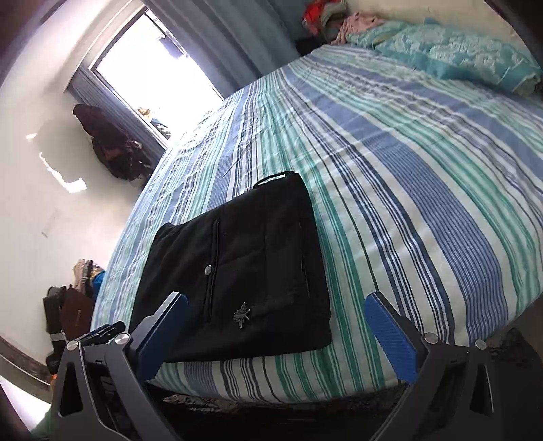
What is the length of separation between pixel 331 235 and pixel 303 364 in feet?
0.459

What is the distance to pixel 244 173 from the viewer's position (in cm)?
44.9

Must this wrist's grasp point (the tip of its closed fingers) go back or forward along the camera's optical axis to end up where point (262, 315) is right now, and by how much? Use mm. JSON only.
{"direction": "forward", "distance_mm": 28}

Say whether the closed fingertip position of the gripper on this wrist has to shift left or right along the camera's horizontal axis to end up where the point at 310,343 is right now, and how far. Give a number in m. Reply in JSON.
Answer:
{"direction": "right", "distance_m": 0.029}

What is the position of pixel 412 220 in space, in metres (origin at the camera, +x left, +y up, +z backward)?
(-0.145, 0.013, -0.184)

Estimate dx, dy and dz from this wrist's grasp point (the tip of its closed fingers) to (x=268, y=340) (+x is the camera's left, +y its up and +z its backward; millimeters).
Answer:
(6, -51, -24)

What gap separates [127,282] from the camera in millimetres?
471

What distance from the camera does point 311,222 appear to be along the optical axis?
0.677 ft

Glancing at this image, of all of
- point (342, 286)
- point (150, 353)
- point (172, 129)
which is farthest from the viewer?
point (172, 129)

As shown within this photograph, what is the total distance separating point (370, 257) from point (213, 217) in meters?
0.192

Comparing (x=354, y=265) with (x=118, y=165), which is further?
(x=118, y=165)

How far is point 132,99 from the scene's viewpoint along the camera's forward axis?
2.161m

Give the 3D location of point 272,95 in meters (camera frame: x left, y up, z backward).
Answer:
(0.013, 0.618, -0.786)

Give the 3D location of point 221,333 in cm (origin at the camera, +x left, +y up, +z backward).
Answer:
(4.8, -9.2, -17.0)

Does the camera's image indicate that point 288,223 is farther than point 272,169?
No

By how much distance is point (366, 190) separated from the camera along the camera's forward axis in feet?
0.784

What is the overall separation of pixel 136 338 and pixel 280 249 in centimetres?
13.8

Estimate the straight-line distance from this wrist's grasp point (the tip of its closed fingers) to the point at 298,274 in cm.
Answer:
3.8

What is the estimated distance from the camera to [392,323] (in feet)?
0.244

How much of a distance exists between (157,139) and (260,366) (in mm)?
3096

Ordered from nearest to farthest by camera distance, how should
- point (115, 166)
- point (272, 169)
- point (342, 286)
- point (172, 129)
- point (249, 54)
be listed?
point (342, 286) → point (272, 169) → point (249, 54) → point (115, 166) → point (172, 129)

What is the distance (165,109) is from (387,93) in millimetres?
3468

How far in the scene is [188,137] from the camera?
3.851 feet

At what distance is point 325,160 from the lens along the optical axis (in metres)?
0.323

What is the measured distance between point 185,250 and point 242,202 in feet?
0.354

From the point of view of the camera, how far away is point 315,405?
6.53 inches
